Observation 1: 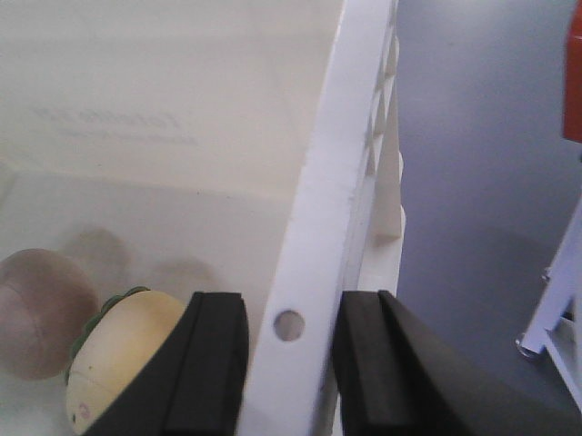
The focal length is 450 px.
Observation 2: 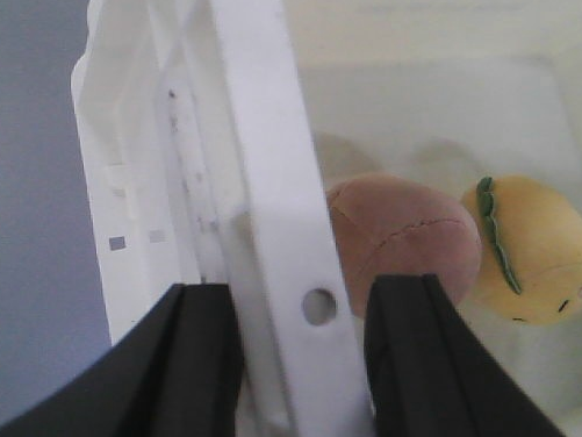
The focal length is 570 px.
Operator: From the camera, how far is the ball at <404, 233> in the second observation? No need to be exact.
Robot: 0.27 meters.
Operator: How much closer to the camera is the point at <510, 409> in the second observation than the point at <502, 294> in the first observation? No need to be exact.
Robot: 1.01 meters.
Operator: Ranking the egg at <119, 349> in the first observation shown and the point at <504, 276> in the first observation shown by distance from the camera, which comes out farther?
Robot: The point at <504, 276> in the first observation shown.
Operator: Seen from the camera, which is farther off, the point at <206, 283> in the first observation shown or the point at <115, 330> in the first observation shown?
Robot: The point at <206, 283> in the first observation shown.
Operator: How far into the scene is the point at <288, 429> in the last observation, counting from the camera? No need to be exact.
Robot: 0.09 meters.
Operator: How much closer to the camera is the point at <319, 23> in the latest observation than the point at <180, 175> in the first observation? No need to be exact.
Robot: 0.06 meters.
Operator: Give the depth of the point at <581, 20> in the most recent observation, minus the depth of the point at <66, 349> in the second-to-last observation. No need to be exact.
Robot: 0.09 meters.
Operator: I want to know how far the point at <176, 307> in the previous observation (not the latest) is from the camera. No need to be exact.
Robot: 0.27 meters.
